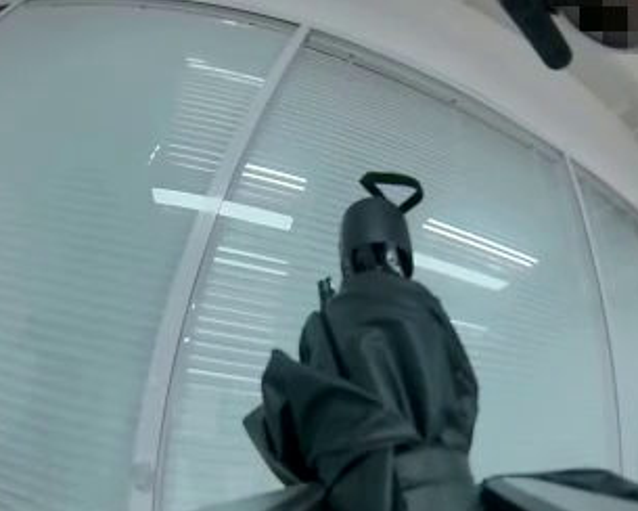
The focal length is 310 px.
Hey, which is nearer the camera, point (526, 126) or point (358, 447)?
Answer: point (358, 447)
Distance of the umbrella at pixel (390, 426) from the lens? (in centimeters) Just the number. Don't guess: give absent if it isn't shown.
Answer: 8.8
